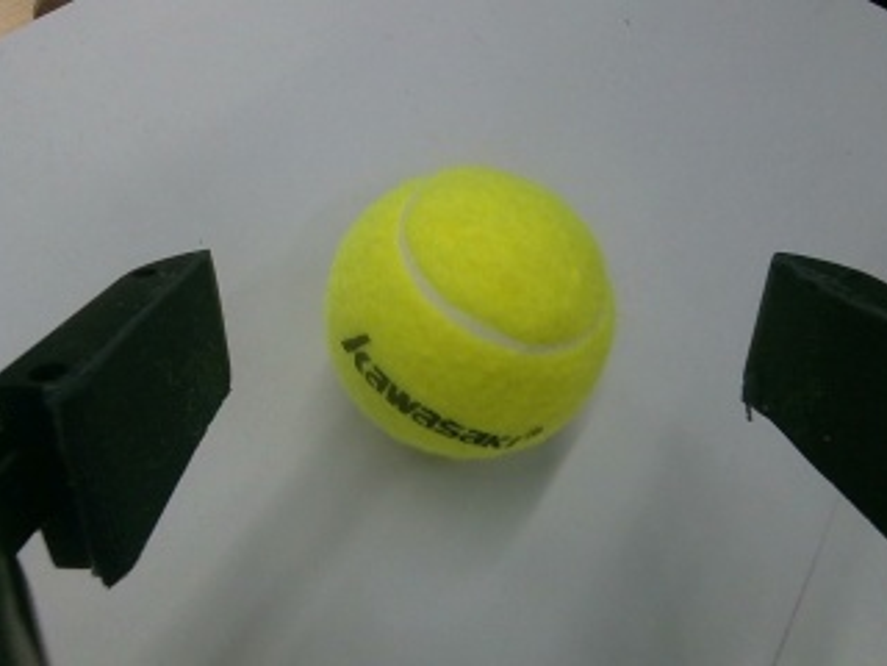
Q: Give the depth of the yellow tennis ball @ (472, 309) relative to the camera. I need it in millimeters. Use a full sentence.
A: The estimated depth of the yellow tennis ball @ (472, 309) from the camera is 110 mm.
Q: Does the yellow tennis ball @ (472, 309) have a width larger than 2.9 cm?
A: yes
